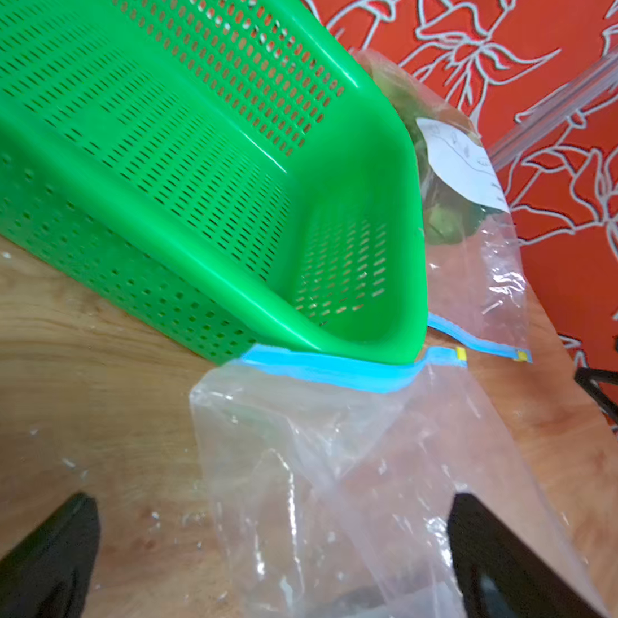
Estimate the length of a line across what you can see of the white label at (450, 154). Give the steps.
Real span ≈ 11.7 cm
Opposite edges: (419, 128), (506, 201)
Span in pixels = √((506 − 419)² + (201 − 128)²) = 114 px
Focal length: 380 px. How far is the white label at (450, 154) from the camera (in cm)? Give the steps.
Depth = focal length × real span / span in pixels = 380 × 11.7 / 114 = 39.0 cm
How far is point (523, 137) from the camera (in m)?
0.751
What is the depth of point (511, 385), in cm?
43.2
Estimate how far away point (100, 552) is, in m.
0.147
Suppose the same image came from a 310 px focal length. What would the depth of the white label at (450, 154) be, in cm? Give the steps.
Depth = focal length × real span / span in pixels = 310 × 11.7 / 114 = 31.8 cm
